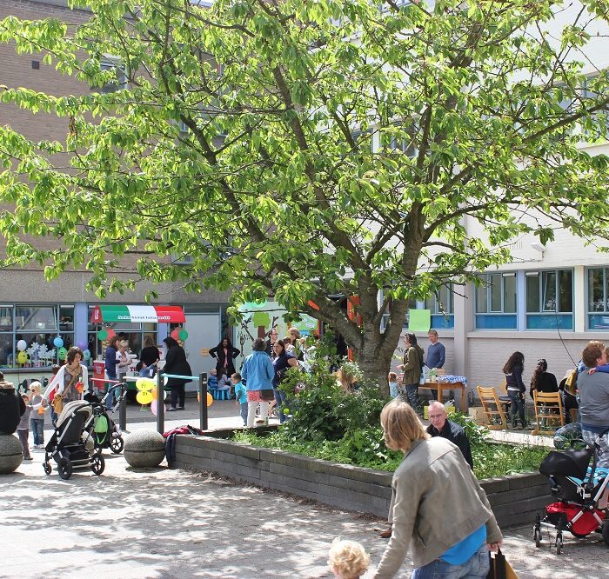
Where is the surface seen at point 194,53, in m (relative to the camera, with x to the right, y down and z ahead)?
(-1.53, -3.29, 12.63)

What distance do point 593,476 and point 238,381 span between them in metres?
12.2

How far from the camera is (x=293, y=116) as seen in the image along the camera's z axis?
1116cm

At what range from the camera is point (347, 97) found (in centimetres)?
1284

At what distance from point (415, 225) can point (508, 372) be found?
23.0 ft

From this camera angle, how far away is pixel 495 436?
15406 millimetres

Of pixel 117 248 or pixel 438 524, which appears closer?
pixel 438 524

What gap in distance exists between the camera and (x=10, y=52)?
27031 mm

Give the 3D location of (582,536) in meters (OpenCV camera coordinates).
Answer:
(2.67, 2.37, 8.70)

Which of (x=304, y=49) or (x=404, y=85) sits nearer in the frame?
(x=304, y=49)

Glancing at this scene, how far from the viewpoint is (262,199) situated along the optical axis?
33.7 ft

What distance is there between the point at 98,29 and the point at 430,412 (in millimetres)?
6685

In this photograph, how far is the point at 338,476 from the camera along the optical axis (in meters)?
10.3

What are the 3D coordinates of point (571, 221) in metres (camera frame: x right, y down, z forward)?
(3.36, -0.86, 11.45)

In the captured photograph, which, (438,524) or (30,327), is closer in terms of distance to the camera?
(438,524)

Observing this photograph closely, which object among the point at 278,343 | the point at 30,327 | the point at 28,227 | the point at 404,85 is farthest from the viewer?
the point at 30,327

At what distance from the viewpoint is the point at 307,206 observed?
12.0 m

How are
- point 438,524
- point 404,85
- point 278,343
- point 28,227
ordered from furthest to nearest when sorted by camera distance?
point 278,343, point 404,85, point 28,227, point 438,524

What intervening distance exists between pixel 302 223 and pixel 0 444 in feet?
18.7

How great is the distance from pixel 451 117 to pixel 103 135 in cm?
410

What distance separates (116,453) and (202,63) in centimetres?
681

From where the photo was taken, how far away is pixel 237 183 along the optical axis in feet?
37.2

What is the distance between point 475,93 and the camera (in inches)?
522
